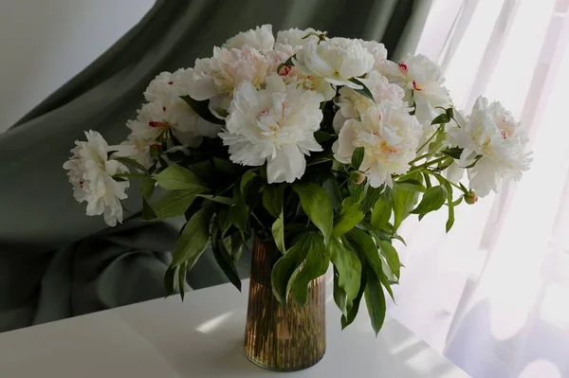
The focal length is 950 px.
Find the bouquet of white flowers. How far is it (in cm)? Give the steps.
Location: (299, 157)
Opposite edges: (64, 165), (526, 153)
Size in the image = √((526 − 64)² + (165 − 153)²) = 462 px
Physical size ≈ 59.8 cm
Depth = focal length × physical size / size in the image = 950 × 59.8 / 462 = 123.0 cm
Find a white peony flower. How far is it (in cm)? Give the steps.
Location: (273, 128)
Opposite edges: (269, 76), (277, 182)
Size in the image = √((277 − 269)² + (182 − 76)²) = 106 px
Physical size ≈ 12.7 cm
Depth = focal length × physical size / size in the image = 950 × 12.7 / 106 = 113.8 cm
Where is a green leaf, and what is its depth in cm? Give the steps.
Location: (345, 273)
Opposite edges: (339, 238), (347, 315)
Size in the image = √((347 − 339)² + (315 − 238)²) = 77 px
Physical size ≈ 10.2 cm
Depth = focal length × physical size / size in the image = 950 × 10.2 / 77 = 125.8 cm
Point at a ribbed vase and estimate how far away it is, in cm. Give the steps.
Location: (283, 322)
Opposite edges: (255, 235), (298, 369)
Size in the image = √((298 − 255)² + (369 − 235)²) = 141 px
Physical size ≈ 20.3 cm
Depth = focal length × physical size / size in the image = 950 × 20.3 / 141 = 136.8 cm
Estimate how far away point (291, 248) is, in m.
1.248
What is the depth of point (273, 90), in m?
1.158
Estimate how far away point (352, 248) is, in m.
1.283
